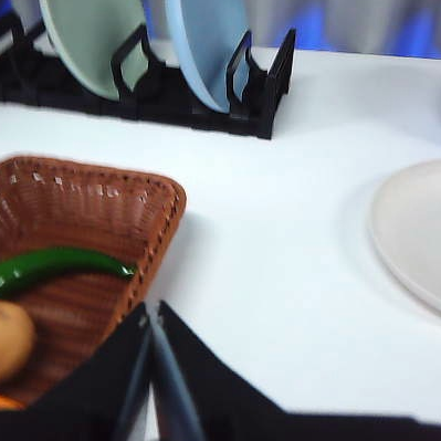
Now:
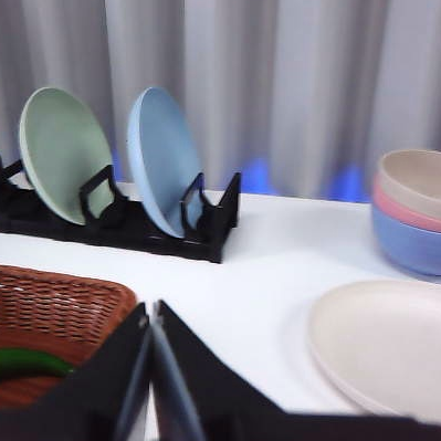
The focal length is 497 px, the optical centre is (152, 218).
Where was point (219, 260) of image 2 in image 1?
[269, 135]
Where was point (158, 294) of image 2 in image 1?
[204, 178]
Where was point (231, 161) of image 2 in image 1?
[282, 9]
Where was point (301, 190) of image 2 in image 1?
[362, 45]
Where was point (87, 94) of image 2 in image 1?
out of view
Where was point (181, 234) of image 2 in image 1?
[226, 109]
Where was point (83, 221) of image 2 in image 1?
[117, 95]
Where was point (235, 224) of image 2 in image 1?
[287, 91]
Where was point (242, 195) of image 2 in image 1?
[295, 53]
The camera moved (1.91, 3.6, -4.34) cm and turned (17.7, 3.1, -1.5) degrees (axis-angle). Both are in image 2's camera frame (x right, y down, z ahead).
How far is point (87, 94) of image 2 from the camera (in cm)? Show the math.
In image 1: out of view, so can't triangulate
Depth ≈ 86.1 cm
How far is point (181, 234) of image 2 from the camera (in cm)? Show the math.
In image 1: (226, 109)
Lens distortion: small
Without the rotation = (226, 109) rotated by (-17.7, -3.1, 1.5) degrees = (198, 266)
Shift in y = 266 - 234 = 32 px
Pixels from centre = 266 - 218 = 48 px
Depth = (focal length * move down - pixels from centre * move ahead) / shift = (497 * 3.6 - 48 * (-4.34)) / 32 = (1789.2 - (-208.32)) / 32 = 1997.52 / 32 = 62.4 cm
